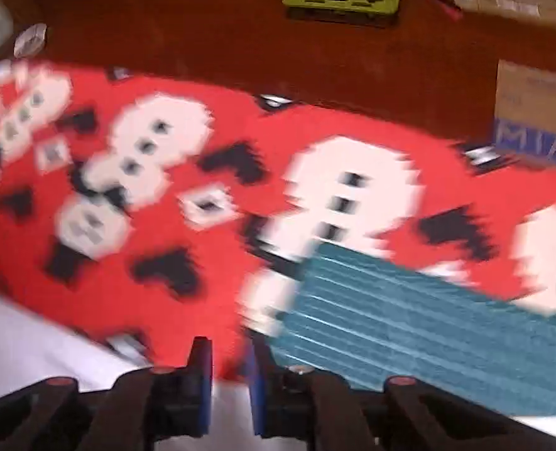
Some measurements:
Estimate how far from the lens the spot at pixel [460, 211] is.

210 millimetres

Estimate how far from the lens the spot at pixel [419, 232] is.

205 millimetres

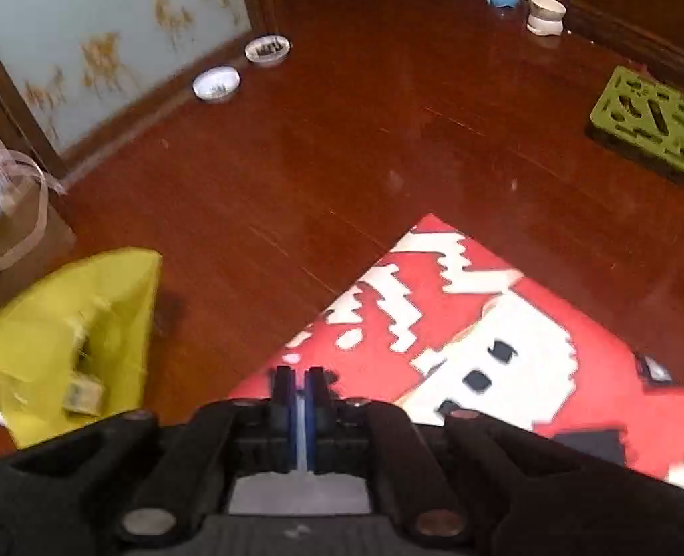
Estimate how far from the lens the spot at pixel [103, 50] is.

1002 millimetres

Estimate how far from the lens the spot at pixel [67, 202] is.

1028 millimetres

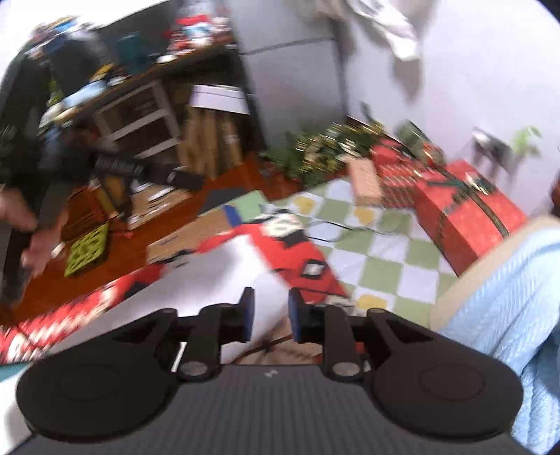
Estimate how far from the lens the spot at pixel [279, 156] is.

1332 millimetres

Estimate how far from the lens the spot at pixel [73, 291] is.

1050 millimetres

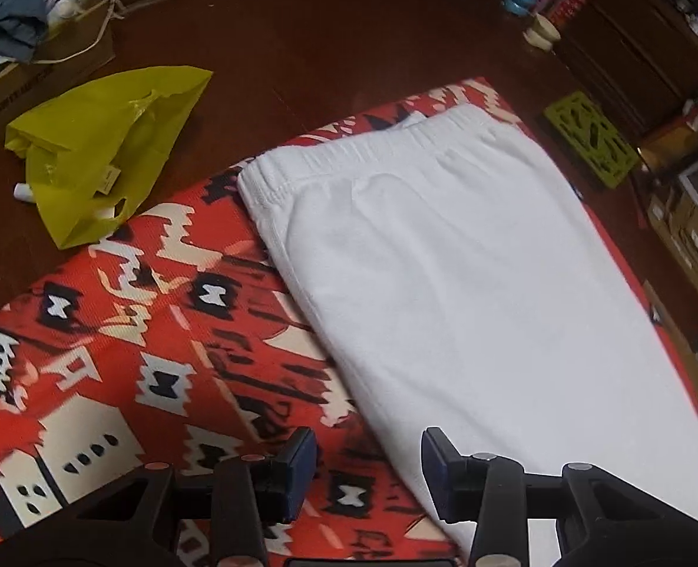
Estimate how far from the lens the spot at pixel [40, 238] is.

683 millimetres

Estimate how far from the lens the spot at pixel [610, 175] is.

1058 millimetres

